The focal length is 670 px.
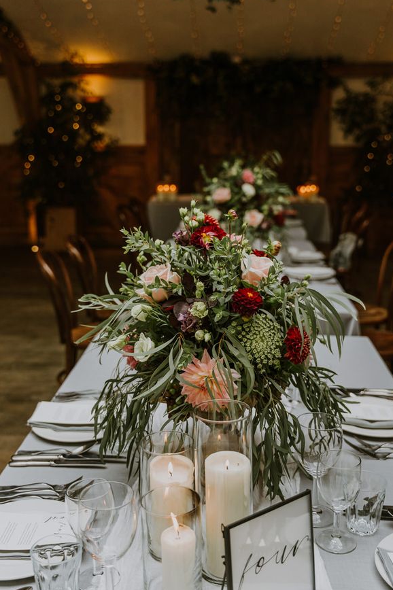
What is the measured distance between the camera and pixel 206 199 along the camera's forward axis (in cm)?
398

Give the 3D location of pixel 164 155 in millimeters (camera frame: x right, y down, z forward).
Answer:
(-437, -1934, 9184)

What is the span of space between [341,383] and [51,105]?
729cm

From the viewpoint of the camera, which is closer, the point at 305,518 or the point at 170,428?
the point at 305,518

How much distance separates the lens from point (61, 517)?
1.28 m

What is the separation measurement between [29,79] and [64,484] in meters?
8.34

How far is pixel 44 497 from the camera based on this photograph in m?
1.35

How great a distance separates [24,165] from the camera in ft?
28.1

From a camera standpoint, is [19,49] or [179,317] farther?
[19,49]

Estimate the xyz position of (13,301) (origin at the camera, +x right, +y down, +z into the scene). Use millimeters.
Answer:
(-1714, 60, 6284)

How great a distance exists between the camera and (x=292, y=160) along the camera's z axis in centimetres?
916

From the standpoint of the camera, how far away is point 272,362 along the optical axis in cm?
128

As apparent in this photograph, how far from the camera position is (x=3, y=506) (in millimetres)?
1319

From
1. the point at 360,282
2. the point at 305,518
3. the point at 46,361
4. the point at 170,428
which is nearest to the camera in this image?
the point at 305,518

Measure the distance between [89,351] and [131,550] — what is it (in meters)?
1.22

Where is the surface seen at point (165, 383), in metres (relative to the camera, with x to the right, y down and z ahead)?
(-0.06, 0.16, 1.23)

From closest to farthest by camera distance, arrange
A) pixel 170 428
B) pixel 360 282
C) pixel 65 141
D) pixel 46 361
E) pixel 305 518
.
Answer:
pixel 305 518, pixel 170 428, pixel 46 361, pixel 360 282, pixel 65 141

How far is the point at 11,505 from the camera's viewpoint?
4.34 ft

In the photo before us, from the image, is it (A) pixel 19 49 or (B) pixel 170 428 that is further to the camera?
(A) pixel 19 49

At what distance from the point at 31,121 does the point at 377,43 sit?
14.9 ft

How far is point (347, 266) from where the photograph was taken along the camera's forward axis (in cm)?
496

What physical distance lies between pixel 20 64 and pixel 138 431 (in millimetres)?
8347

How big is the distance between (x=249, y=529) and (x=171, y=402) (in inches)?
17.3
